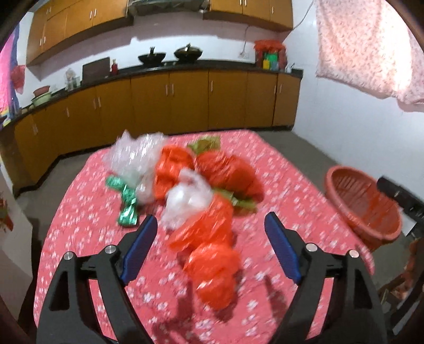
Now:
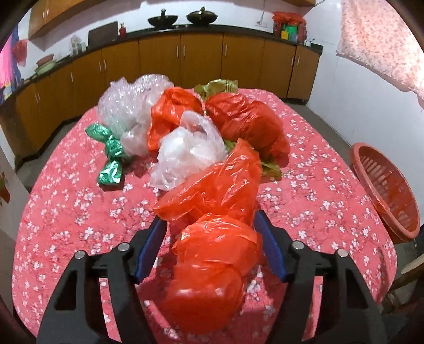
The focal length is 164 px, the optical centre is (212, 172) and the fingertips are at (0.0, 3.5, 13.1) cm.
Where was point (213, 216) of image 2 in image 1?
[206, 244]
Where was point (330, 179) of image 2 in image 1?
[300, 206]
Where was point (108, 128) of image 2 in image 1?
[122, 179]
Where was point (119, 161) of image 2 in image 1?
[134, 207]
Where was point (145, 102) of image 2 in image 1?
[149, 158]
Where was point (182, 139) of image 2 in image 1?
[182, 194]
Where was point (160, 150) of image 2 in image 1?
[168, 202]
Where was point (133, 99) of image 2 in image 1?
[140, 156]
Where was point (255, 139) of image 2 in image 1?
[234, 186]
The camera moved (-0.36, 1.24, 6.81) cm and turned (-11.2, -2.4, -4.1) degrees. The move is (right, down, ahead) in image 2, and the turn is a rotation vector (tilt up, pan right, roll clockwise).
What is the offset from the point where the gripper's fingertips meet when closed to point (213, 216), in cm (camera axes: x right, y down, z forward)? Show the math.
Same point in image 1: (206, 244)
Lens distortion: too large to triangulate
Estimated depth ~ 9.3 cm
Right of the camera = (x - centre x) * depth / focal length = (213 - 212) * 9.3 / 164 = 0.1 cm
Down from the camera = (y - centre y) * depth / focal length = (216 - 172) * 9.3 / 164 = 2.5 cm
From the fingertips = (right, down, depth) - fingertips = (0.1, 2.5, 9.3) - (0.0, 3.5, 13.1) = (0.1, -1.0, -3.8) cm
Between the fingers? no
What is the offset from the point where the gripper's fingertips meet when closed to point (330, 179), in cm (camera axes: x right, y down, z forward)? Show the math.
Same point in image 1: (300, 206)
Lens distortion: too large to triangulate
Estimated depth ~ 18.3 cm
Right of the camera ~ 16.4 cm
Down from the camera ~ 0.9 cm
From the fingertips = (right, down, depth) - fingertips = (16.4, 0.9, 18.3) - (0.0, 3.5, 13.1) = (16.4, -2.6, 5.2) cm
Between the fingers? no
